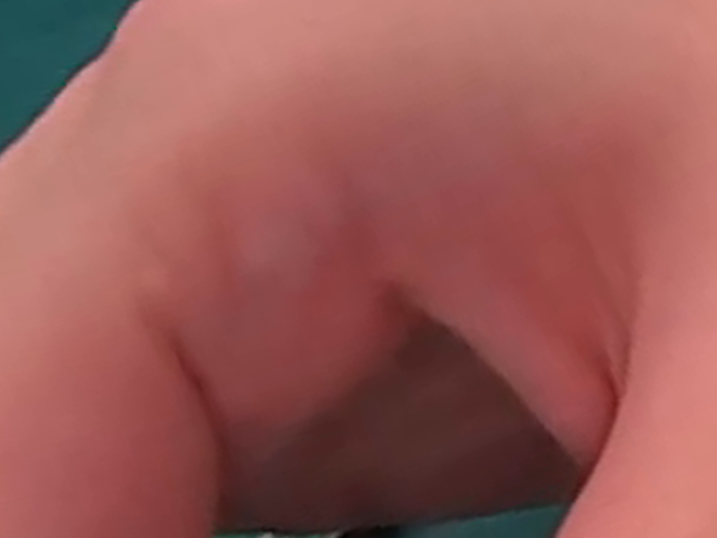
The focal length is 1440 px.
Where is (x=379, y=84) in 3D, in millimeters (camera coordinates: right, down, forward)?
(1, -11, 88)

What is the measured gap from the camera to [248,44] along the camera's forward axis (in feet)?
0.29

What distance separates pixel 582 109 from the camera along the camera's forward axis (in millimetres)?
89

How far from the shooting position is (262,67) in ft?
0.29

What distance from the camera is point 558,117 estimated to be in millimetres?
89

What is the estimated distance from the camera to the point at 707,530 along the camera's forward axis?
0.08 metres

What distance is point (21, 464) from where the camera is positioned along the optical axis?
0.09 meters

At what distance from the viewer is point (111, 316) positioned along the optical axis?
0.281 ft

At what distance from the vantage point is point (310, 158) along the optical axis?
0.284 ft

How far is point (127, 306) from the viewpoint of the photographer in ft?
0.28
